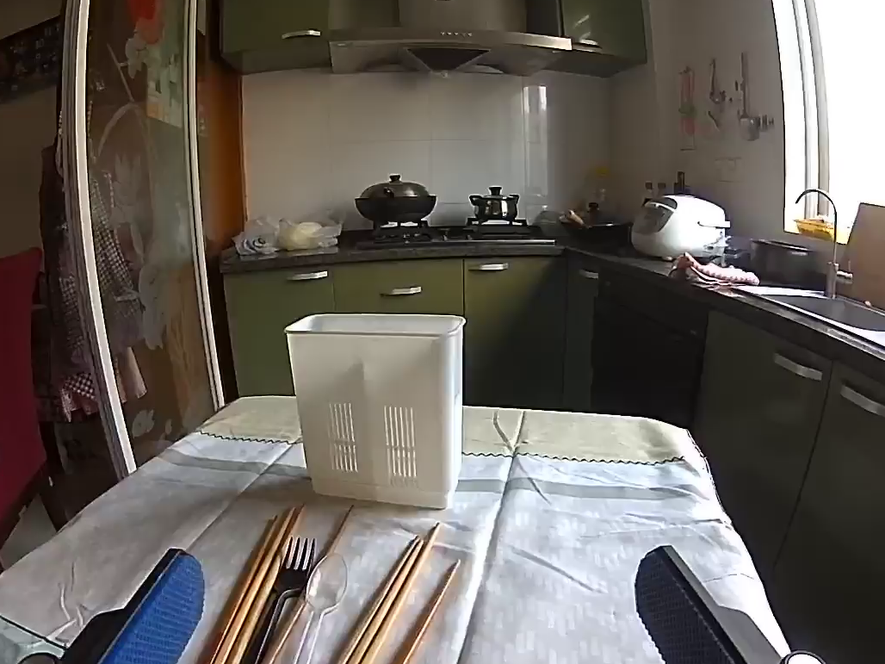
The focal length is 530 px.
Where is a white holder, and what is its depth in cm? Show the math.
Position in the image: (379, 410)
Edges: (371, 501), (375, 314)
Apparent span = √((375 - 371)² + (501 - 314)²) = 187 px
Real span ≈ 16.6 cm
Depth = focal length · real span / apparent span = 530 · 16.6 / 187 = 47.0 cm
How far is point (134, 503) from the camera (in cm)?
47.4
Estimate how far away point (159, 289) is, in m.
1.254
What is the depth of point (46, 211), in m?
1.047
